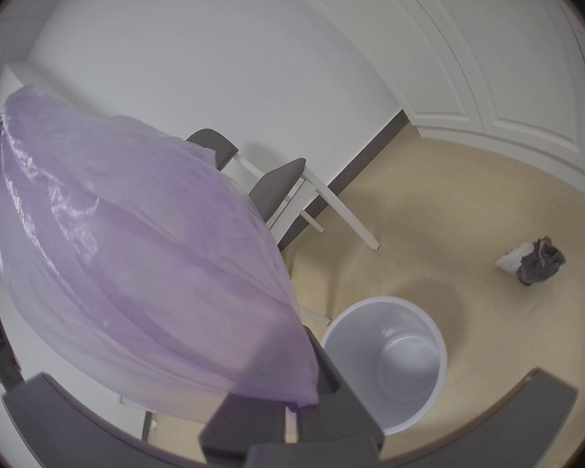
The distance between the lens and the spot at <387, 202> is 72.4 centimeters.
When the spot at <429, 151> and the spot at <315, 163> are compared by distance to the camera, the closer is the spot at <429, 151>.
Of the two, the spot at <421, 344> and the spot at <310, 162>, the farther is the spot at <310, 162>.
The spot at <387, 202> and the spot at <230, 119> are 84.3 centimeters apart.
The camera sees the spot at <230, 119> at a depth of 77.4 centimeters.
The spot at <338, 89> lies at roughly 76.5 centimeters from the camera.
